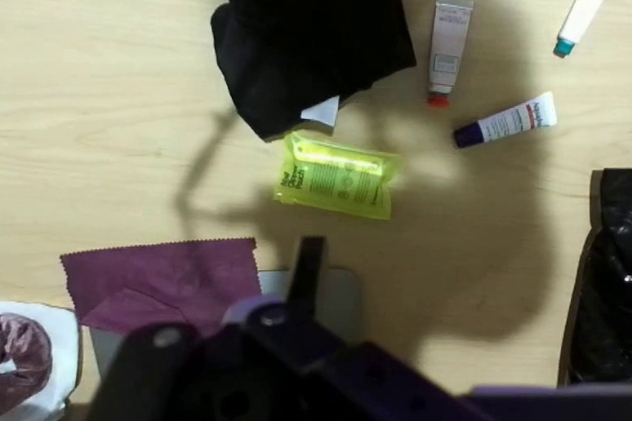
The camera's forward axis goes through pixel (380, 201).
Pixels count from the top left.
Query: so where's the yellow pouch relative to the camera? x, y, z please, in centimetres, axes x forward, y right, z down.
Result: (48.1, -3.3, -2.0)
